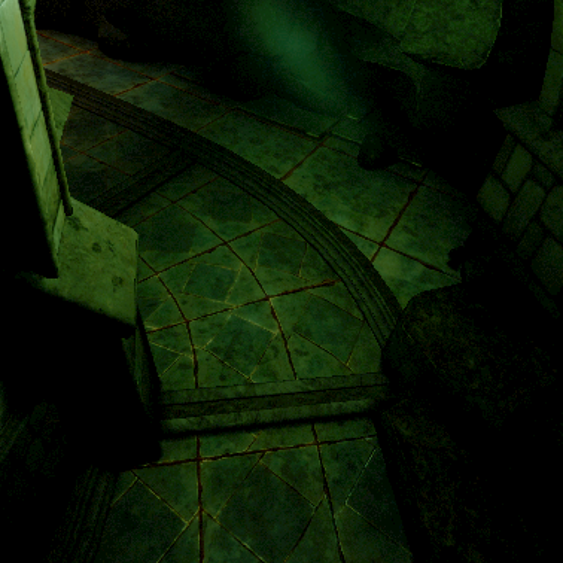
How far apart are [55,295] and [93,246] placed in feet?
1.90

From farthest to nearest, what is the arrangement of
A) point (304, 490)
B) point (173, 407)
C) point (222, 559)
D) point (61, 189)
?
point (173, 407) → point (304, 490) → point (222, 559) → point (61, 189)

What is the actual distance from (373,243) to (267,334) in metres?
2.22

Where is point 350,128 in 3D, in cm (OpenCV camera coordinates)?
(143, -316, 938)

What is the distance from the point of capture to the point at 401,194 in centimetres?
808

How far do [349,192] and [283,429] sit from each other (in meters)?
4.20

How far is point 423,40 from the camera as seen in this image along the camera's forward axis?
20.3ft

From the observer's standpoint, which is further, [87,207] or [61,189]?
[87,207]

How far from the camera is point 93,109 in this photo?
9262 mm

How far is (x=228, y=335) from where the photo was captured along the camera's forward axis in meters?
6.01

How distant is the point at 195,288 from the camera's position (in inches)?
255

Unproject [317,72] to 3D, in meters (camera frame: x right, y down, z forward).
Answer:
(0.82, -4.72, 10.13)

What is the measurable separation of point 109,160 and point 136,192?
1.18 meters

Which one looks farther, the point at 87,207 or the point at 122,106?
the point at 122,106

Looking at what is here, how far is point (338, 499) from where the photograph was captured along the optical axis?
192 inches

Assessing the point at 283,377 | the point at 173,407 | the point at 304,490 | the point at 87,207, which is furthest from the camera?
the point at 283,377

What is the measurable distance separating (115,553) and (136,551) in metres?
0.17

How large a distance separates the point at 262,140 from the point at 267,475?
5949mm

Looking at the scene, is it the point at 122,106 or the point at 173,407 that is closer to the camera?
the point at 173,407

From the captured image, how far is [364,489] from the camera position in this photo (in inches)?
195

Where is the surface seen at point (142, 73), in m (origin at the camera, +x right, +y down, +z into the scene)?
(-3.08, -4.63, 10.16)

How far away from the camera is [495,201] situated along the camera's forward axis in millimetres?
7016

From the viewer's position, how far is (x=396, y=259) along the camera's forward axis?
22.7 feet
